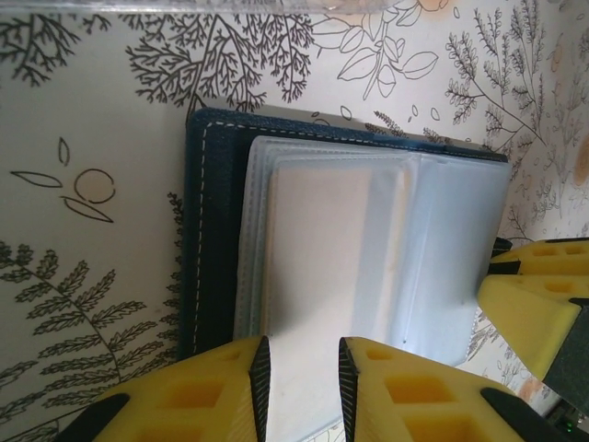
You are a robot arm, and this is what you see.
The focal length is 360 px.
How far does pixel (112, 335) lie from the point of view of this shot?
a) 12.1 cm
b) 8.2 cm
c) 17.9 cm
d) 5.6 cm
b
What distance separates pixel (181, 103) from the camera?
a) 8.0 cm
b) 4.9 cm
a
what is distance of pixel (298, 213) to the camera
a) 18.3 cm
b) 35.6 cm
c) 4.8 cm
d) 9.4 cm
d
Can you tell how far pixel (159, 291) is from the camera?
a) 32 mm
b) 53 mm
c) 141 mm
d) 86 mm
d
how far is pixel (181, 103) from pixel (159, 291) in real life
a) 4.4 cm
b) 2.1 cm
a
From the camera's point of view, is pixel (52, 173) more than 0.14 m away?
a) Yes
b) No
b
